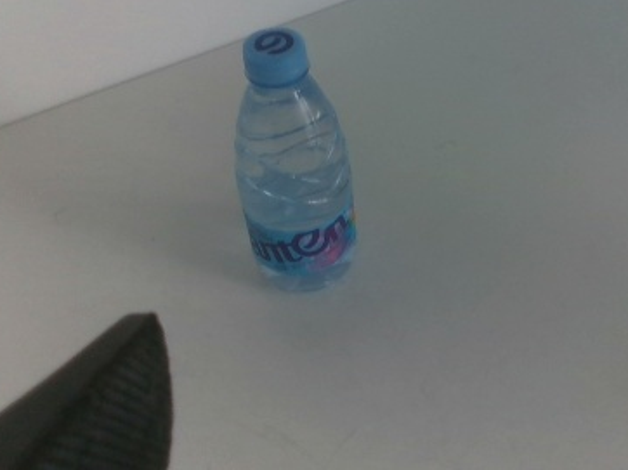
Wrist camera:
Set down on a tray, which would leave less free space on it, the ribbed blue cap near column 276, row 61 or the bottle near column 292, row 150?
=> the bottle
Which would be less likely to stick out past the edges of a small coaster if placed on it, the bottle near column 292, row 150 or the ribbed blue cap near column 276, row 61?
=> the ribbed blue cap
